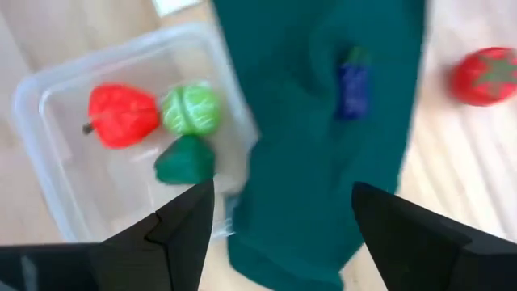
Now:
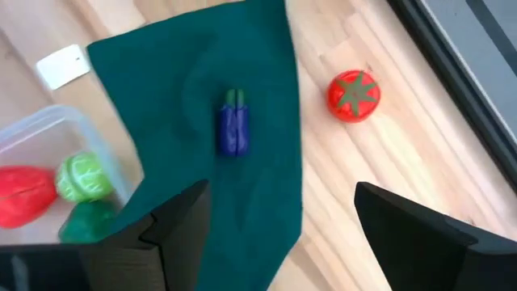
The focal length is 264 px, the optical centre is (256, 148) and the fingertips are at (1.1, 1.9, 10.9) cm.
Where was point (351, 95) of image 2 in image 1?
[495, 73]
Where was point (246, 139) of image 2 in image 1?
[365, 102]
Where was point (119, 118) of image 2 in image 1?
[231, 60]
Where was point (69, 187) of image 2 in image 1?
[179, 117]
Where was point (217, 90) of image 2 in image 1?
[341, 45]
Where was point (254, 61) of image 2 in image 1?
[381, 22]
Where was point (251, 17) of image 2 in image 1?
out of view
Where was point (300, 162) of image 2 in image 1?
[405, 137]
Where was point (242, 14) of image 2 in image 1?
out of view
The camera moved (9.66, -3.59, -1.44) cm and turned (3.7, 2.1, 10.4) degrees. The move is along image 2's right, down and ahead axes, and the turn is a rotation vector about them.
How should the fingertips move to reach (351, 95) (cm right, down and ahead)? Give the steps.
Same point in image 1: (495, 73)
Lens distortion: small
With the camera's turn undone = (495, 73) rotated by (-3.7, -2.1, -10.4) degrees = (459, 54)
Parallax in x = 459 - 351 = 108 px
Pixels from centre = 459 - 256 = 203 px
Depth = (focal length * move right - pixels from centre * move ahead) / parallax = (264 * 9.66 - 203 * (-1.44)) / 108 = (2550.24 - (-292.32)) / 108 = 2842.56 / 108 = 26.3 cm
Right of the camera = (x - centre x) * depth / focal length = (351 - 256) * 26.3 / 264 = 9.5 cm
Down from the camera = (y - centre y) * depth / focal length = (95 - 148) * 26.3 / 264 = -5.3 cm
Offset = (right, down, depth) - fingertips = (9.5, -5.3, 26.3) - (1.1, 1.9, 10.9) = (8.4, -7.2, 15.4) cm
Between the fingers? no
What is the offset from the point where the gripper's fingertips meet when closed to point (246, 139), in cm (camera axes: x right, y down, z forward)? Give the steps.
Same point in image 1: (365, 102)
Lens distortion: small
With the camera's turn undone = (365, 102) rotated by (-3.7, -2.1, -10.4) degrees = (344, 102)
Parallax in x = 344 - 246 = 98 px
Pixels from centre = 344 - 256 = 88 px
Depth = (focal length * move right - pixels from centre * move ahead) / parallax = (264 * 9.66 - 88 * (-1.44)) / 98 = (2550.24 - (-126.72)) / 98 = 2676.96 / 98 = 27.3 cm
Right of the camera = (x - centre x) * depth / focal length = (246 - 256) * 27.3 / 264 = -1.0 cm
Down from the camera = (y - centre y) * depth / focal length = (139 - 148) * 27.3 / 264 = -0.9 cm
Offset = (right, down, depth) - fingertips = (-1.0, -0.9, 27.3) - (1.1, 1.9, 10.9) = (-2.1, -2.8, 16.4) cm
Between the fingers? no
